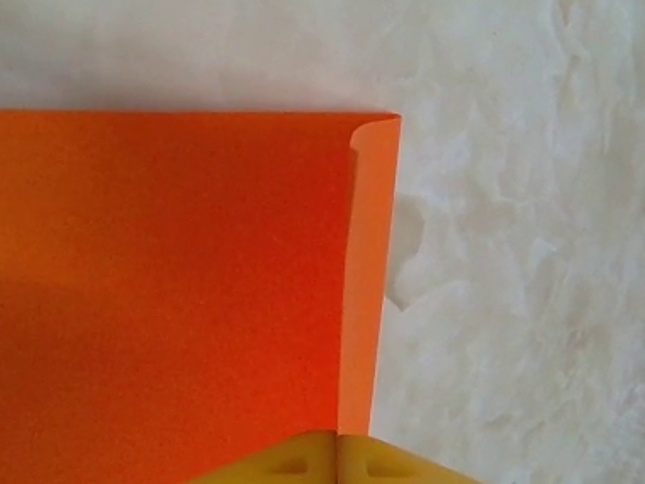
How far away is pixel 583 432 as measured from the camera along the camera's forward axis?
1.052ft

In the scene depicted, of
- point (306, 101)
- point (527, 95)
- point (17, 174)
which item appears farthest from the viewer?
point (527, 95)

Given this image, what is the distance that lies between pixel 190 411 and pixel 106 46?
0.066 metres

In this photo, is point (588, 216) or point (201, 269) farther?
point (588, 216)

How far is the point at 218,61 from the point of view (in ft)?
0.383

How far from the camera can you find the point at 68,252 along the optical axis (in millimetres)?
102

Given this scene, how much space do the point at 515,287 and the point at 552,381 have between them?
2.70 inches

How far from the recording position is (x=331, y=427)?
14.7cm

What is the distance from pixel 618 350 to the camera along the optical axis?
0.336 metres

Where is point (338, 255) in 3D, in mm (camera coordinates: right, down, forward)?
(3, 3, 138)

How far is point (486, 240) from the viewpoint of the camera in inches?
8.05

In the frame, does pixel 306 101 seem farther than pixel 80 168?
Yes

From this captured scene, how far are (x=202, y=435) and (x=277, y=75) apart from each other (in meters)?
0.070

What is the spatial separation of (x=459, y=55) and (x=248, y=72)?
7.1cm

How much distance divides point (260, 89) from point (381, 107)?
37 millimetres

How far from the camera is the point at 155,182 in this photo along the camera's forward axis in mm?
109

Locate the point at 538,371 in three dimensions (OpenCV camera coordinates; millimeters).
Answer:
(84, 50, 260)

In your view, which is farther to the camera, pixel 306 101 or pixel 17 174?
pixel 306 101

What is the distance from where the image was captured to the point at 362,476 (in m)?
0.078

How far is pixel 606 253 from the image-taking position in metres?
0.289

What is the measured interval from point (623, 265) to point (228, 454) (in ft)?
0.791

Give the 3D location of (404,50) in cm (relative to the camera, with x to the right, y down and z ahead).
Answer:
(1.9, -4.5, 15.4)

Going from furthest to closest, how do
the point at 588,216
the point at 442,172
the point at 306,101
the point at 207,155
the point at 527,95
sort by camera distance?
1. the point at 588,216
2. the point at 527,95
3. the point at 442,172
4. the point at 306,101
5. the point at 207,155
